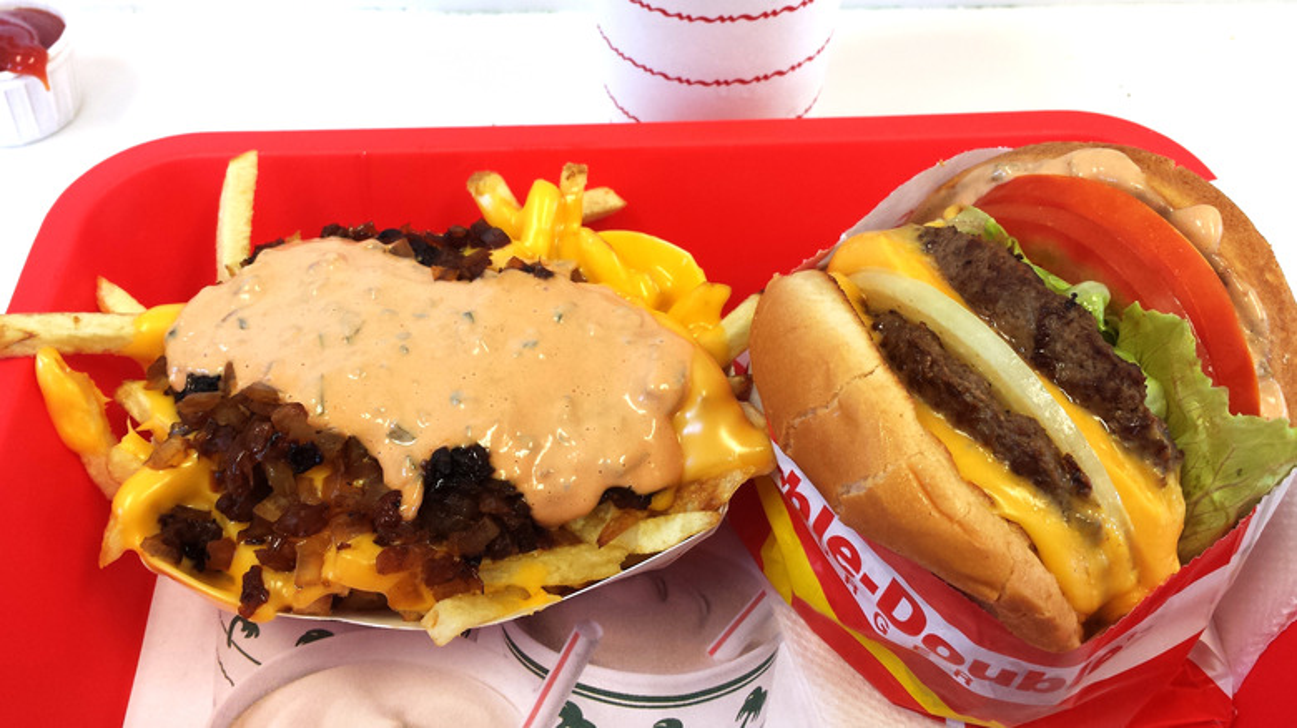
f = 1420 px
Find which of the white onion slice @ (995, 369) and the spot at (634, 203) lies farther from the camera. the spot at (634, 203)
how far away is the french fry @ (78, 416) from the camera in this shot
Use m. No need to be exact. 0.35 meters
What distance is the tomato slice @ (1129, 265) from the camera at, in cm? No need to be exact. 32 centimeters
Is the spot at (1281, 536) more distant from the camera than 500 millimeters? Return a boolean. false
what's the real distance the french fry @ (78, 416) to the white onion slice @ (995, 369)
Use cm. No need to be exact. 22 centimeters
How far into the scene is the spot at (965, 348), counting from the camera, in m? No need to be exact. 0.31 meters
